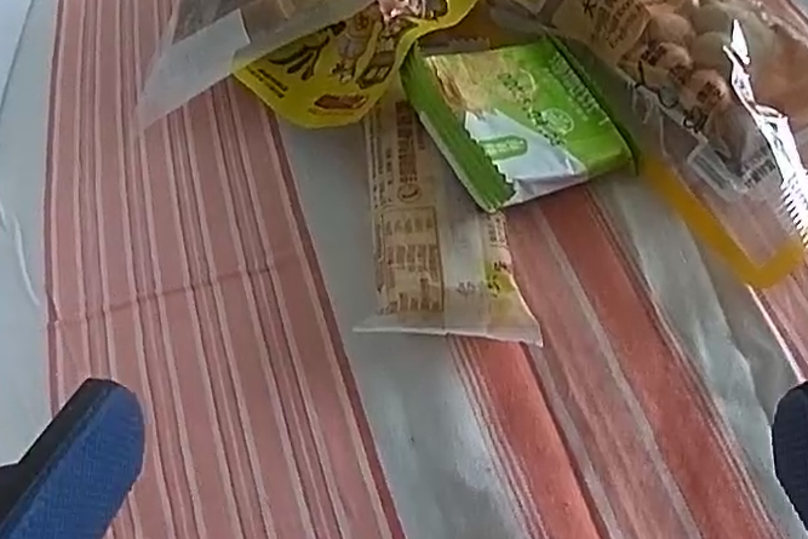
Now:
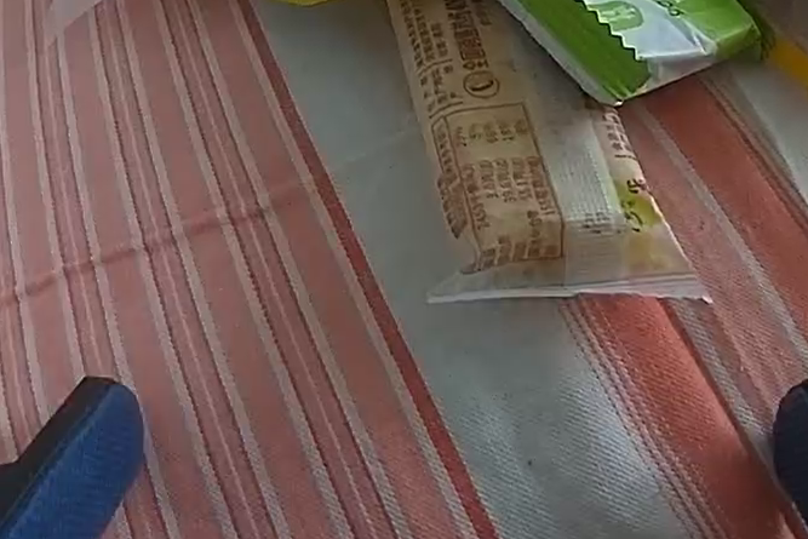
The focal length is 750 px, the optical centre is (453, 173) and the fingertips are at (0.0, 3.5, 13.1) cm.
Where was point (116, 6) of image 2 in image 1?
[183, 116]
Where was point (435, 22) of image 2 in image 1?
[388, 146]
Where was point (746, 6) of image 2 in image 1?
[624, 134]
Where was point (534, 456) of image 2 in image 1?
[416, 436]
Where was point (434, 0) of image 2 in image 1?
[391, 130]
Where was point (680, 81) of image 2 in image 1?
[557, 193]
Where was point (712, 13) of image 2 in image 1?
[592, 141]
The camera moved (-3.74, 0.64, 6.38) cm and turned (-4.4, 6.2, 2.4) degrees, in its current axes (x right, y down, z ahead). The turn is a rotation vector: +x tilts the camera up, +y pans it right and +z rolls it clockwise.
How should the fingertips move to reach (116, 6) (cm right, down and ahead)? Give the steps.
Match in image 1: (183, 116)
Lens distortion: too large to triangulate
Estimated depth ≈ 16.5 cm
Right of the camera ≈ -8.1 cm
Down from the camera ≈ -4.0 cm
Offset = (right, down, depth) - fingertips = (-8.1, -4.0, 16.5) - (0.0, 3.5, 13.1) = (-8.1, -7.5, 3.4) cm
Between the fingers? no
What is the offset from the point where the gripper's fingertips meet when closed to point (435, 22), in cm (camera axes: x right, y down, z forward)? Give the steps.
Match in image 1: (388, 146)
Lens distortion: small
Without the rotation = (388, 146) rotated by (4.4, -6.2, -2.4) degrees = (302, 92)
Shift in x = 302 - 435 = -133 px
Pixels from centre = 302 - 453 = -151 px
Depth = (focal length * move right - pixels from centre * move ahead) / shift = (750 * (-3.74) - (-151) * 6.38) / (-133) = (-2805 - (-963.38)) / (-133) = -1841.62 / (-133) = 13.8 cm
Right of the camera = (x - centre x) * depth / focal length = (435 - 453) * 13.8 / 750 = -0.3 cm
Down from the camera = (y - centre y) * depth / focal length = (22 - 173) * 13.8 / 750 = -2.8 cm
Offset = (right, down, depth) - fingertips = (-0.3, -2.8, 13.8) - (0.0, 3.5, 13.1) = (-0.3, -6.3, 0.7) cm
Between the fingers? no
